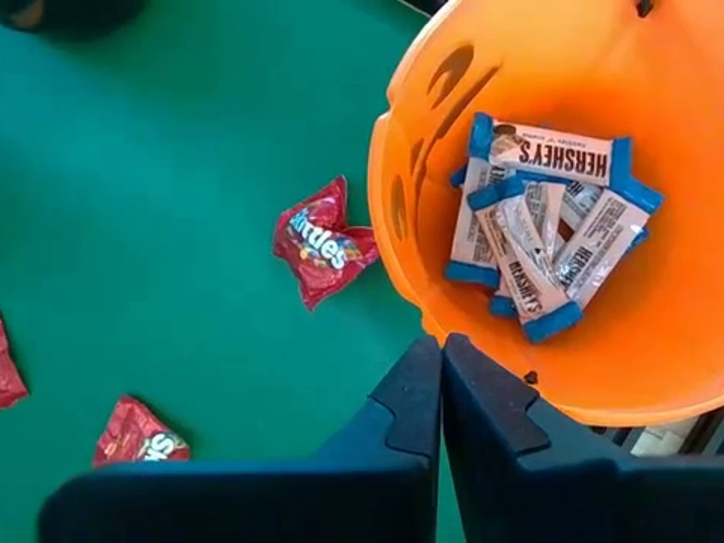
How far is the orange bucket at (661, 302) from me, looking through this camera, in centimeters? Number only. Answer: 24.5
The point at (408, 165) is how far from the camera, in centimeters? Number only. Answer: 23.2
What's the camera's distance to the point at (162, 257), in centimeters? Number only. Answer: 33.9
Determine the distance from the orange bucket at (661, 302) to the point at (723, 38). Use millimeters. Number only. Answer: 126
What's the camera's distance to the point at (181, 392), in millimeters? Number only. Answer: 335
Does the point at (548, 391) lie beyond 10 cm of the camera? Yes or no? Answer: Yes.
